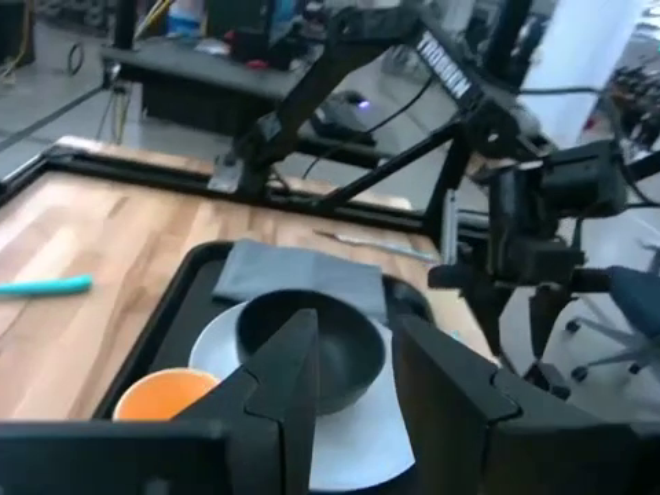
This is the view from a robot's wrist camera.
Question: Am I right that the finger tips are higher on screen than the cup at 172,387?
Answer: yes

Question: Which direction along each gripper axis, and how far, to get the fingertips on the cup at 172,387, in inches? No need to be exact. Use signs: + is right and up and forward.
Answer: (-5, -7, 8)

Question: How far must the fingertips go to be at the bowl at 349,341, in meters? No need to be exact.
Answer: 0.39

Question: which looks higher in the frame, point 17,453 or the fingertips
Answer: the fingertips

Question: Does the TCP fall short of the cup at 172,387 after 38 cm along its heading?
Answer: no

